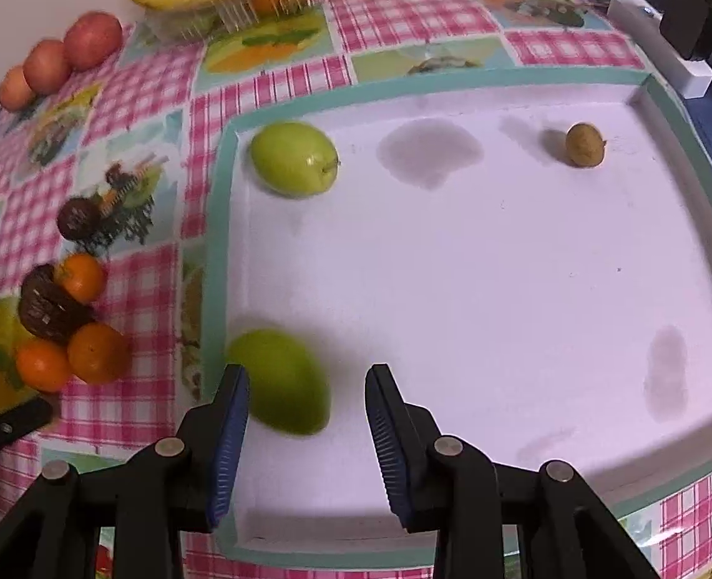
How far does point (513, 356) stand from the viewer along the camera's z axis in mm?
163

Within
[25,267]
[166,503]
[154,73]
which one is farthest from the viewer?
[154,73]

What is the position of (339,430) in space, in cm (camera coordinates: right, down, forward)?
(-0.6, 6.3, 16.3)

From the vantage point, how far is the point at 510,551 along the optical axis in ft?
0.37

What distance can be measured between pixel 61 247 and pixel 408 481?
0.29 m

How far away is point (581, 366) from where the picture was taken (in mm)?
155

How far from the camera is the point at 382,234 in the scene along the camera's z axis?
191mm

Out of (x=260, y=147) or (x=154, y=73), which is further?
(x=154, y=73)

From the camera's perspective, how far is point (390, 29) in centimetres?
24.1

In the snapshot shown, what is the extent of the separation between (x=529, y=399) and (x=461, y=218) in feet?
0.31

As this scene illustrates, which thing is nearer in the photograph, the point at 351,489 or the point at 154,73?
the point at 351,489

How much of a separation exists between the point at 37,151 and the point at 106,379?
0.983 ft

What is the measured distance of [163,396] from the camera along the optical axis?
0.18 metres

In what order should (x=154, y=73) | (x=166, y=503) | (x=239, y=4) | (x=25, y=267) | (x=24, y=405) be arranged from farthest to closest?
(x=154, y=73) > (x=239, y=4) > (x=25, y=267) > (x=24, y=405) > (x=166, y=503)

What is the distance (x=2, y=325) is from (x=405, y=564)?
337 mm

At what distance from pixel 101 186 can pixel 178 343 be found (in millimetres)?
158

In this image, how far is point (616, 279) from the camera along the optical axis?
165 mm

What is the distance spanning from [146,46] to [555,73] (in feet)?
1.31

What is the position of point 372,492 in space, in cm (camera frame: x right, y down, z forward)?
(0.9, 8.9, 15.2)

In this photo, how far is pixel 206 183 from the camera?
22.5cm

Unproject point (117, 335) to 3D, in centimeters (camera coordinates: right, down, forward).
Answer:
(-13.1, 2.7, 18.1)

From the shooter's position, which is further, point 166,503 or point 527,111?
point 527,111

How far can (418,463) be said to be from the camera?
7.7cm
